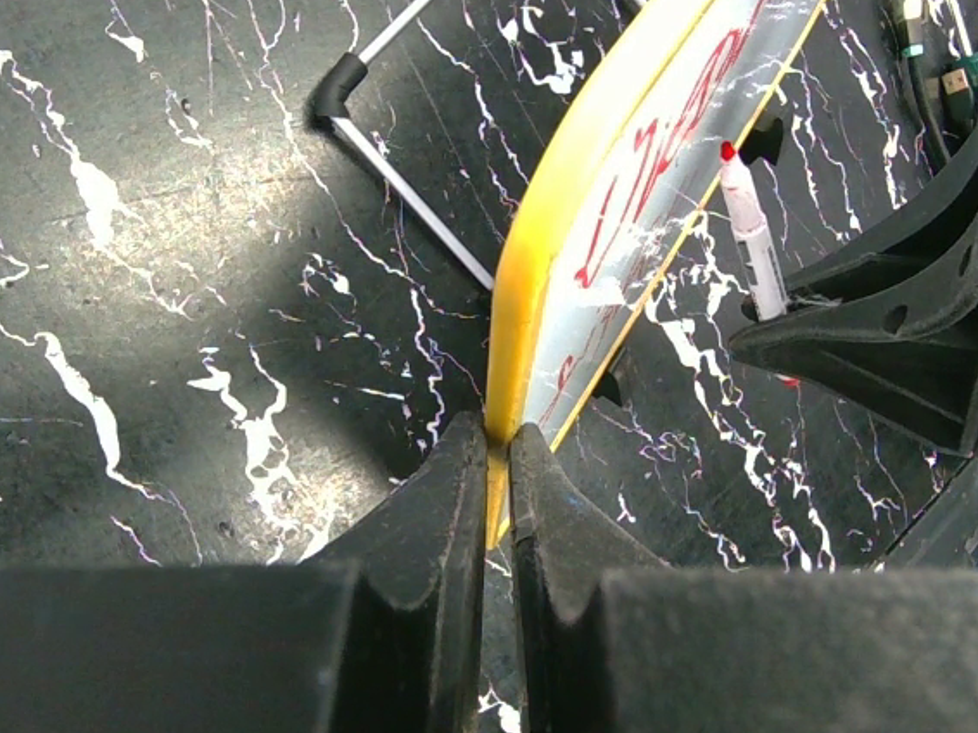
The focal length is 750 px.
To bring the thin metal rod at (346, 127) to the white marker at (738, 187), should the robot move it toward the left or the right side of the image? right
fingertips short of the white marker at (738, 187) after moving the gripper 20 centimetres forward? No.
